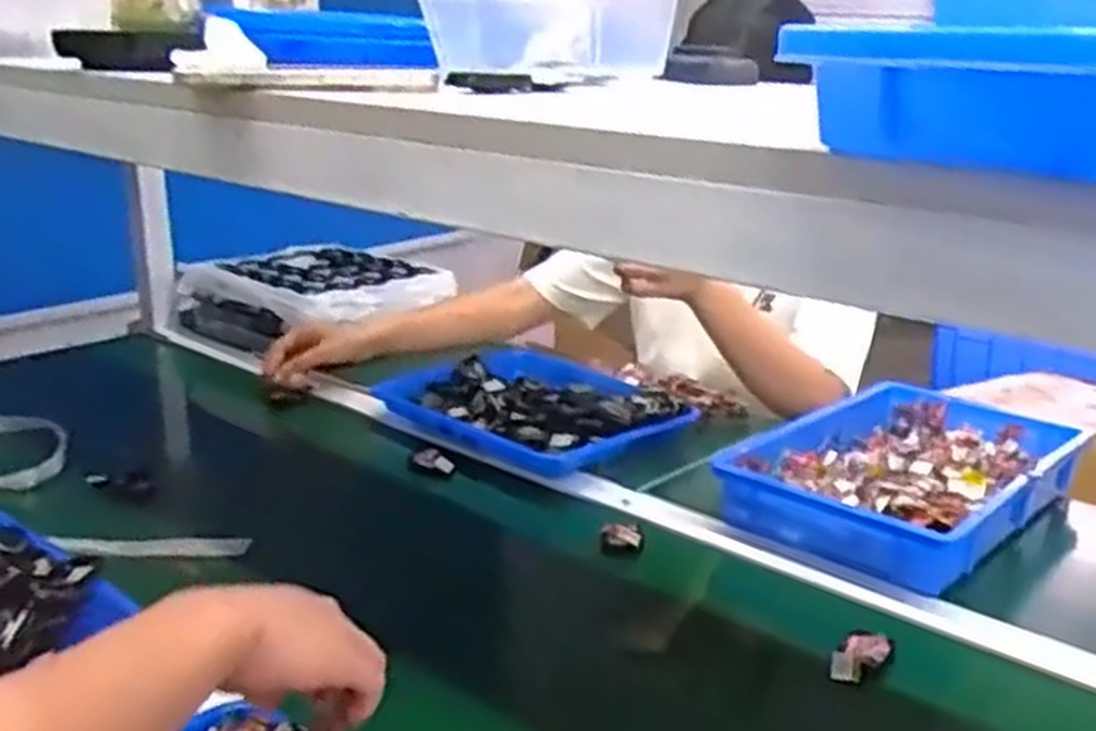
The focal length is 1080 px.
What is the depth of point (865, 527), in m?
1.063
